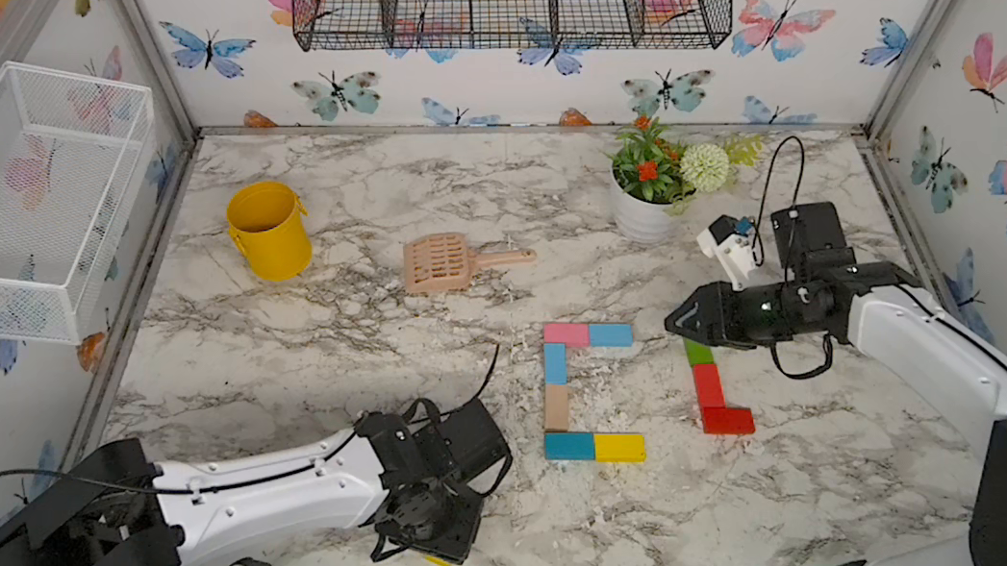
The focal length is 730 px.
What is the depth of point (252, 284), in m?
1.044
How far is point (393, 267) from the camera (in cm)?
105.6
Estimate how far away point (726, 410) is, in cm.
90.8
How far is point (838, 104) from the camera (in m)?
1.237
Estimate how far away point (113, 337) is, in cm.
104.2
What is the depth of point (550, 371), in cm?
95.4
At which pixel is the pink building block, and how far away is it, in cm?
(555, 333), 98.2 cm
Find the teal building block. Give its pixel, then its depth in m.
(567, 445), 0.890 m
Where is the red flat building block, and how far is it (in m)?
(709, 387), 0.937 m
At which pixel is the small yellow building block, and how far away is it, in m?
(611, 449), 0.885 m
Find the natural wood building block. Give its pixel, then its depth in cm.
(557, 399), 92.5 cm
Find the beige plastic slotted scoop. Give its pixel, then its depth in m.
(444, 261), 1.046 m
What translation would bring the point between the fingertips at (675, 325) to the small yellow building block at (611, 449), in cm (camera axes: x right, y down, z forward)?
-7.6, 15.4, 1.2
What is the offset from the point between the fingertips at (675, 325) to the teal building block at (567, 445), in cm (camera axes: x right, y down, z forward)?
-12.8, 15.1, 1.7
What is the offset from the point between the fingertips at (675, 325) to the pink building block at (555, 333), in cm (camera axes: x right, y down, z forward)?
-13.6, 3.1, 10.8
